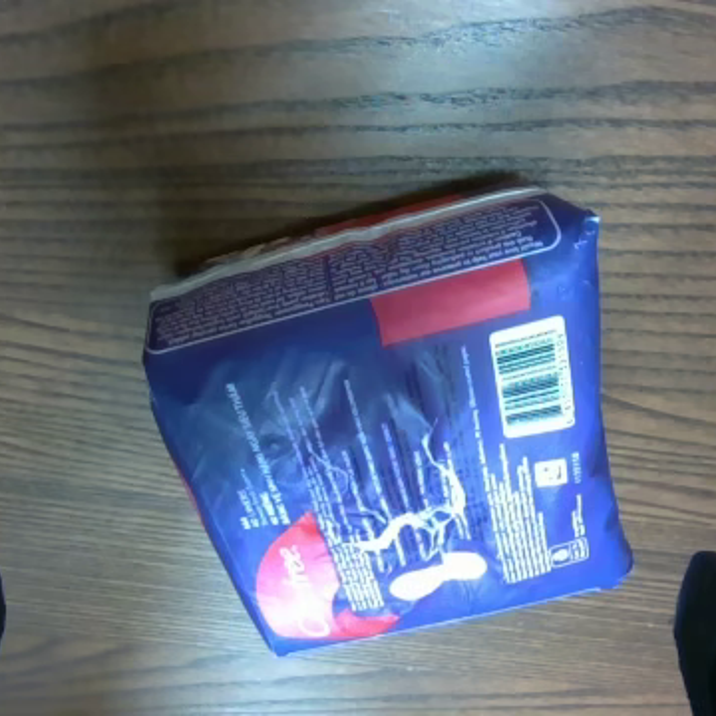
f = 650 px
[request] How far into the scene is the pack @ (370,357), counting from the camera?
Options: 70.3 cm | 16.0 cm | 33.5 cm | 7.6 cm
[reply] 16.0 cm
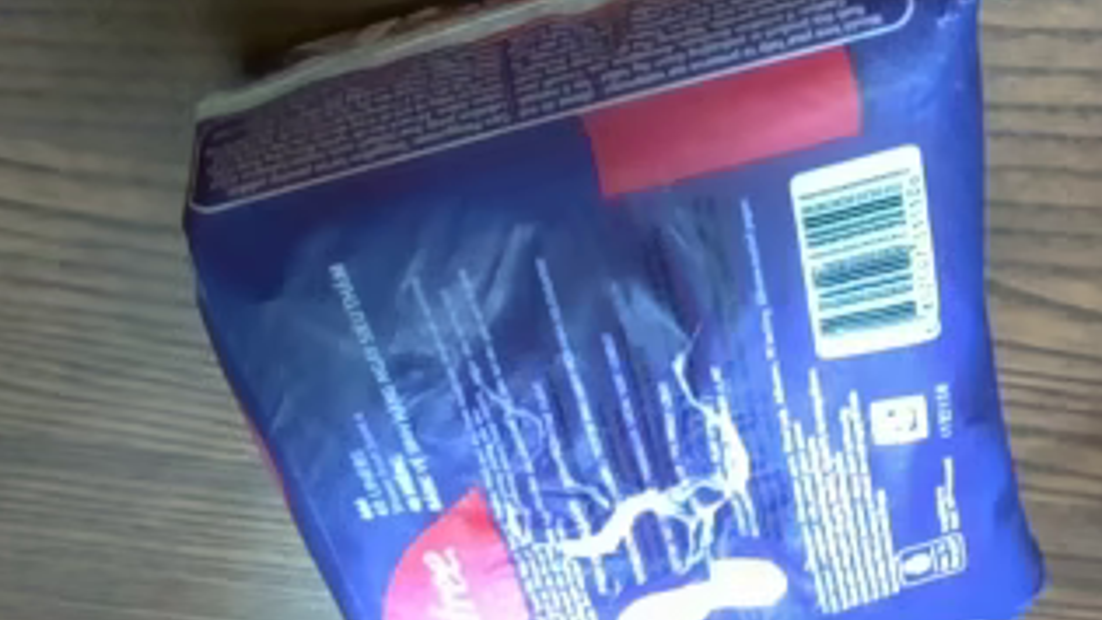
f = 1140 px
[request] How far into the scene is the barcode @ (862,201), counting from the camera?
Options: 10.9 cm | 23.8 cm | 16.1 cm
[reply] 16.1 cm
